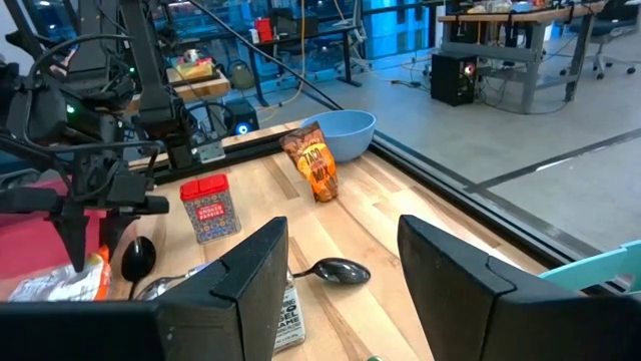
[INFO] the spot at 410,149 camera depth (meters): 2.676
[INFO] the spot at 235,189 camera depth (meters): 0.610
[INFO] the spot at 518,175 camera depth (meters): 2.133
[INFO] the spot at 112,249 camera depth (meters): 0.438
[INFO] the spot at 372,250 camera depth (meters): 0.417
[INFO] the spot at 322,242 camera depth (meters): 0.444
